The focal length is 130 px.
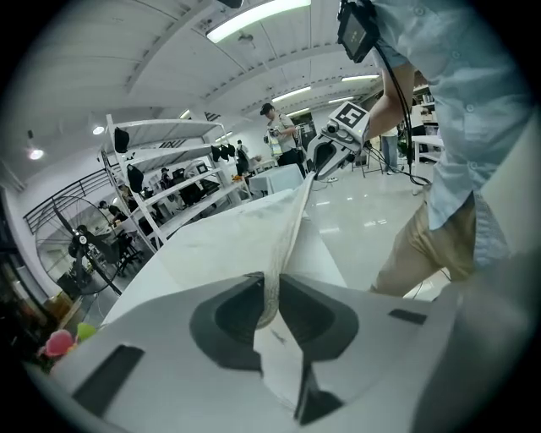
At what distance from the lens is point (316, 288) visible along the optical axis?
0.240ft

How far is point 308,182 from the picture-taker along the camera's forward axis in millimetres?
259

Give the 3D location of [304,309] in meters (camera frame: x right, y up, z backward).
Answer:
(0.023, -0.064, -0.072)

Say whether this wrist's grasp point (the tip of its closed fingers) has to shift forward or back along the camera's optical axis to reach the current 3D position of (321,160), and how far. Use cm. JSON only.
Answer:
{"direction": "forward", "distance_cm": 17.3}

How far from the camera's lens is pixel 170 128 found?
4.244 feet

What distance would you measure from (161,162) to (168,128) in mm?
496

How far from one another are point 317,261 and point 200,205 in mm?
1878

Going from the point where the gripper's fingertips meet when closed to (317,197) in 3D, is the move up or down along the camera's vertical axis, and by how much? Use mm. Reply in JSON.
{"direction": "up", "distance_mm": 355}

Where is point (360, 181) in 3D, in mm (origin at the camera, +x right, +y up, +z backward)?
(1801, 653, -2187)

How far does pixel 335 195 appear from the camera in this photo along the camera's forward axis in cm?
204.3

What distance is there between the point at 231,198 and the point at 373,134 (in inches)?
121.47

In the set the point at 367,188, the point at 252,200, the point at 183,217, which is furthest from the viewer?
the point at 252,200

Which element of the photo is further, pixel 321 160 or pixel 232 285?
pixel 321 160

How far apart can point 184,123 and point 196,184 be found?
1637 mm

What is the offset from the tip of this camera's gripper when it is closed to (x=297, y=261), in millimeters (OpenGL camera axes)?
(38, -26, -94)

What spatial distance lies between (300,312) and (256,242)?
22.0cm

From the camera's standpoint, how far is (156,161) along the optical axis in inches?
47.18

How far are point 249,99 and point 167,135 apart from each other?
10.613 feet

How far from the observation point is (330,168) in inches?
9.94

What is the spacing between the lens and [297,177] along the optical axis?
2023 millimetres

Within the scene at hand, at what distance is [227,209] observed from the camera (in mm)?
2749

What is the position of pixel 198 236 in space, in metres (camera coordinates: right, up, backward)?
(-0.293, -0.091, -0.480)

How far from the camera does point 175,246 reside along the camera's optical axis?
0.471 metres

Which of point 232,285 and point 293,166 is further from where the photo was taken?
point 293,166

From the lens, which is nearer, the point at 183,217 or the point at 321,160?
the point at 321,160

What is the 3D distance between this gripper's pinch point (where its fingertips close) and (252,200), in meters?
2.760

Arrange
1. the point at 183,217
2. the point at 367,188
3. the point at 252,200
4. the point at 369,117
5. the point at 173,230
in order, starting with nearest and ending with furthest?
1. the point at 369,117
2. the point at 173,230
3. the point at 183,217
4. the point at 367,188
5. the point at 252,200
